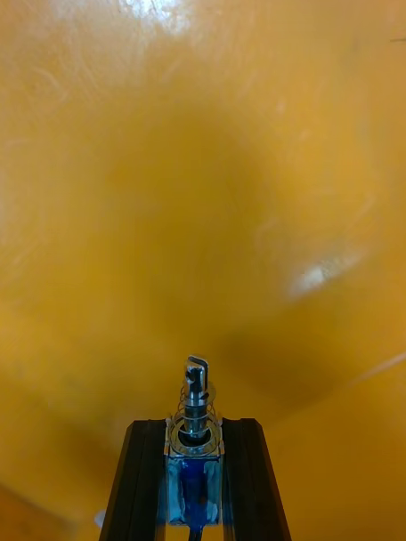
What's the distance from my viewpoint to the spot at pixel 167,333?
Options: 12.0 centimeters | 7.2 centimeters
12.0 centimeters
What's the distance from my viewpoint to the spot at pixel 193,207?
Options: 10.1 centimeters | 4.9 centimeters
10.1 centimeters
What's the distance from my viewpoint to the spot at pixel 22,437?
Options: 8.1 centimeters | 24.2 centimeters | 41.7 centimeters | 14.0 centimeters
14.0 centimeters
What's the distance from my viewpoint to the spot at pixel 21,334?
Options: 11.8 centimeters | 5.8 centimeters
11.8 centimeters
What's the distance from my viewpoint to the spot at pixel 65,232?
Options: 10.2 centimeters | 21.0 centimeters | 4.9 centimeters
10.2 centimeters
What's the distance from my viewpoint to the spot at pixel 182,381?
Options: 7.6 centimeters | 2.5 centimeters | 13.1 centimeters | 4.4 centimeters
13.1 centimeters
